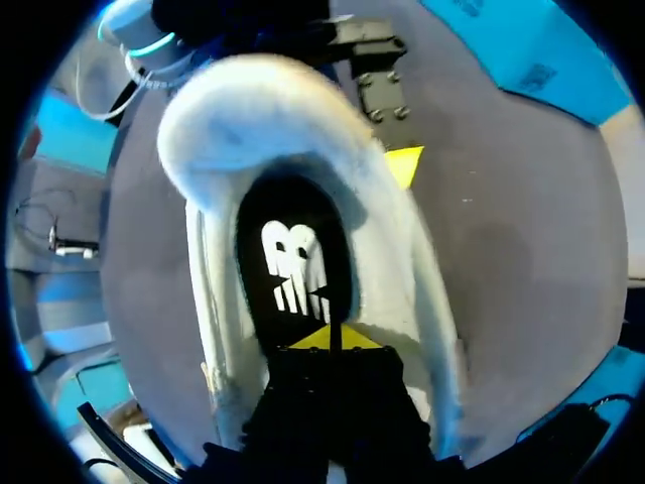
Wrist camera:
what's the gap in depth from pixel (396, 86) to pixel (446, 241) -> 5.2 cm
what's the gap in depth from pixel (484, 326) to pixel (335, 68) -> 2.0 cm
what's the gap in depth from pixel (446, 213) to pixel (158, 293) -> 3.4 cm
